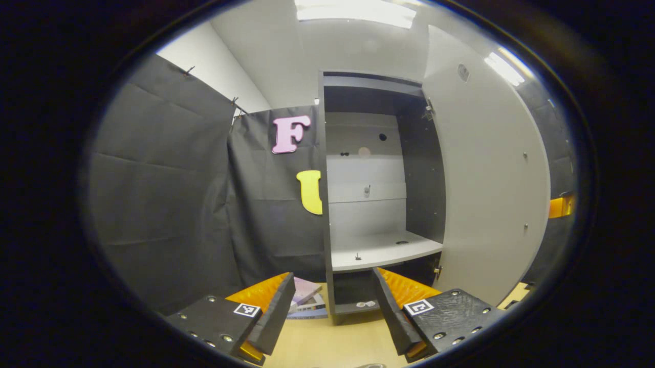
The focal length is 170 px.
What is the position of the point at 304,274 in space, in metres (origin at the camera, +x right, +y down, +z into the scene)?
(-0.140, 0.648, 0.901)

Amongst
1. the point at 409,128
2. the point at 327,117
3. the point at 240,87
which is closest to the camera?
the point at 409,128

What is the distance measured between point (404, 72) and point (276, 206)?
274.2cm

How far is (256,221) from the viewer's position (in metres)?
0.957

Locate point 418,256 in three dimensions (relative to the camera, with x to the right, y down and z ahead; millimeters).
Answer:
(282, 246, 398)

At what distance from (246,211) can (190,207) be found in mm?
379

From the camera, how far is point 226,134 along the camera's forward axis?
1.029 meters

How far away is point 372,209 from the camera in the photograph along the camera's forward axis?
2.281 feet

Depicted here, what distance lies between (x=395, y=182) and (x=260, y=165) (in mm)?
854

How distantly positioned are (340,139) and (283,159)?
1.674ft

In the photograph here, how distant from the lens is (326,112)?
0.719 meters

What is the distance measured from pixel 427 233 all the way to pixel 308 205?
0.696 metres

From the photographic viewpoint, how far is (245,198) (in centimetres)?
97.8

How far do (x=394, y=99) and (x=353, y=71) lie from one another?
206 millimetres

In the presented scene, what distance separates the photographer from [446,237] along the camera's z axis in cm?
39.8

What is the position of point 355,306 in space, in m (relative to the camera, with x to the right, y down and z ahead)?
(0.097, 0.462, 0.403)

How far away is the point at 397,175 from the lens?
716mm

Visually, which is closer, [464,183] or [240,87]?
[464,183]

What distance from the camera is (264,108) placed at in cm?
234.1

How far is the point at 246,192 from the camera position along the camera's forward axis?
98.8 cm

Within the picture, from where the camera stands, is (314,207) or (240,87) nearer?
(314,207)

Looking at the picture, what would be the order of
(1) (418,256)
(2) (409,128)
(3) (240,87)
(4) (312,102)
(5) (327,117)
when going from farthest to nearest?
(4) (312,102) → (3) (240,87) → (5) (327,117) → (2) (409,128) → (1) (418,256)

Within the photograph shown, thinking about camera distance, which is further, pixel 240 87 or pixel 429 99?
pixel 240 87
